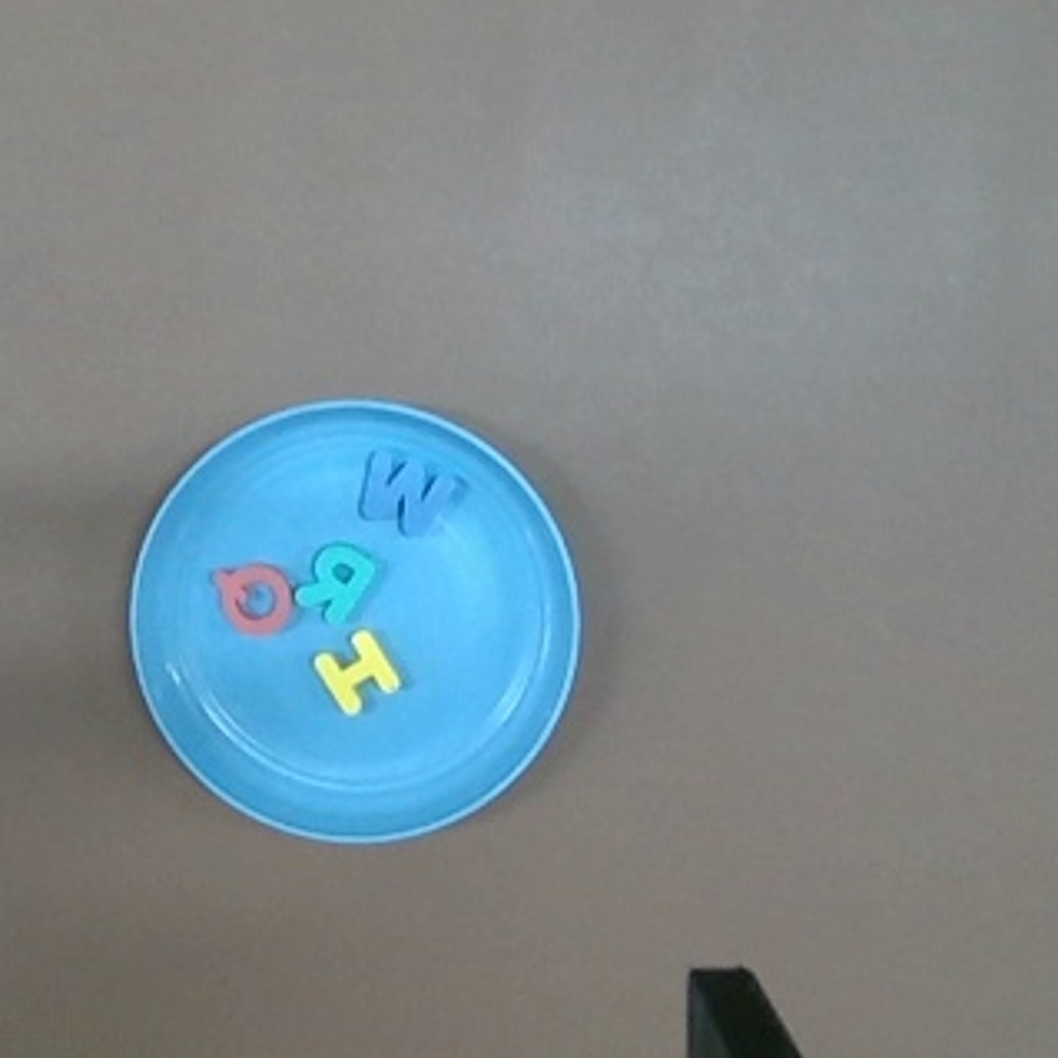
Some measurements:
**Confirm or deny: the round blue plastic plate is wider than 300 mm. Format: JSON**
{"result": false}

